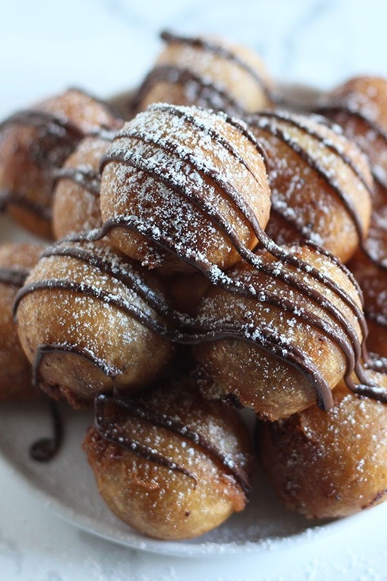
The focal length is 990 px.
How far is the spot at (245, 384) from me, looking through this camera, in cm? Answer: The camera is 24cm from the spot at (245, 384).
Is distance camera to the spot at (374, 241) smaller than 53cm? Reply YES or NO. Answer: YES
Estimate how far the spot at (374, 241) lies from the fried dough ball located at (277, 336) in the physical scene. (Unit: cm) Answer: About 7cm.
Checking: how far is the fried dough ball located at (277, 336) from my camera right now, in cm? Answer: Close to 23cm.
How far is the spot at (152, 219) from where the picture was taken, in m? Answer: It's 0.24m away.
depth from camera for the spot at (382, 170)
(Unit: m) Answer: Roughly 0.30m from the viewpoint.
